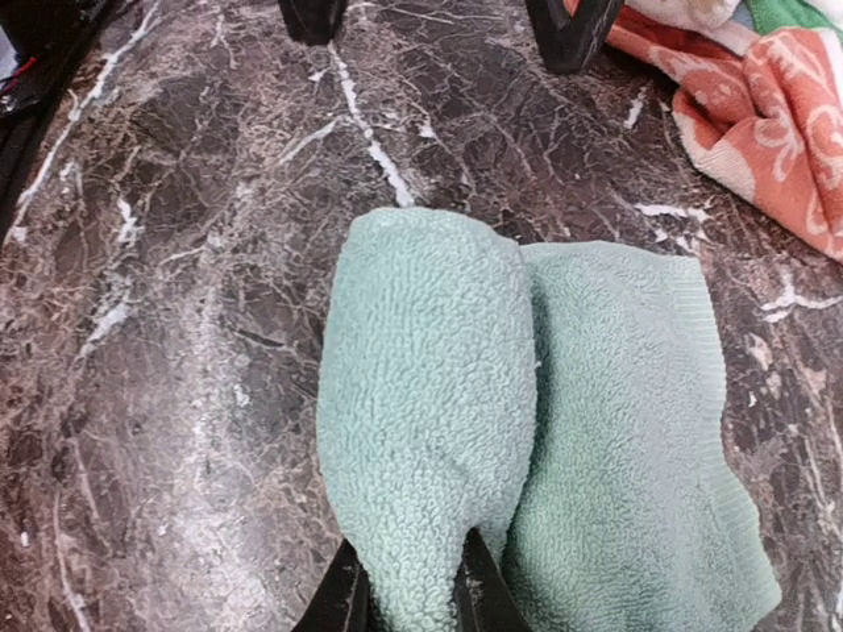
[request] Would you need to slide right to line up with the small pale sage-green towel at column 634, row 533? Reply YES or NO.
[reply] YES
